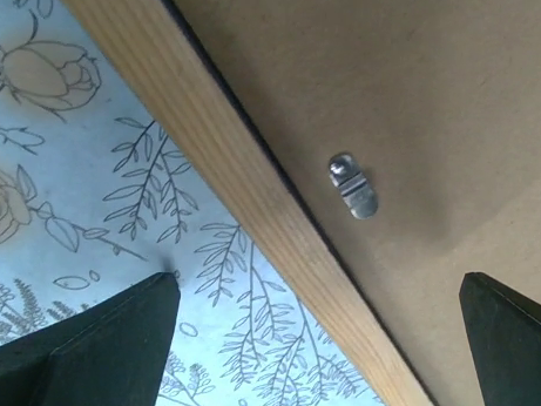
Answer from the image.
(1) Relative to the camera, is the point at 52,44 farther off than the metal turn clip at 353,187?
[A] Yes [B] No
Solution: [B]
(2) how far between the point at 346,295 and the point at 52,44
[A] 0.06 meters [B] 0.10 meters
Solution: [B]
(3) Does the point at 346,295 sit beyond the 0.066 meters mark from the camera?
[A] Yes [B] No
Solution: [A]
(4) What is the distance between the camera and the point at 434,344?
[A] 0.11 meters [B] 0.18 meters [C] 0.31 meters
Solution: [B]
